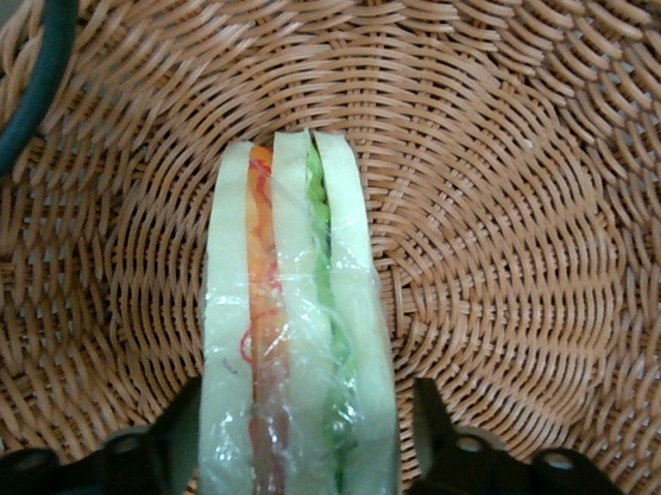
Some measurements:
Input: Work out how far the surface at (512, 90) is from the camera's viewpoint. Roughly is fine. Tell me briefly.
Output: Relative to the camera, the surface at (512, 90) sits at a depth of 18 centimeters.
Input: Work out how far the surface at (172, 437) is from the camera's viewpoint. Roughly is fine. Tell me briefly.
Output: Relative to the camera, the surface at (172, 437) sits at a depth of 12 centimeters.
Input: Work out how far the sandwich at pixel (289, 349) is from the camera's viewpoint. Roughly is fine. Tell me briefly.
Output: Relative to the camera, the sandwich at pixel (289, 349) sits at a depth of 12 centimeters.
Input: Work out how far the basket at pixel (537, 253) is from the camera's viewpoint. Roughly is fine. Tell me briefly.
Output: Relative to the camera, the basket at pixel (537, 253) sits at a depth of 18 centimeters.
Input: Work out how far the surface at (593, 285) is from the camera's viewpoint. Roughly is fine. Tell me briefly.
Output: Relative to the camera, the surface at (593, 285) sits at a depth of 18 centimeters.
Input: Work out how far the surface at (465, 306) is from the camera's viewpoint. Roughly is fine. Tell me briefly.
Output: Relative to the camera, the surface at (465, 306) sits at a depth of 19 centimeters.
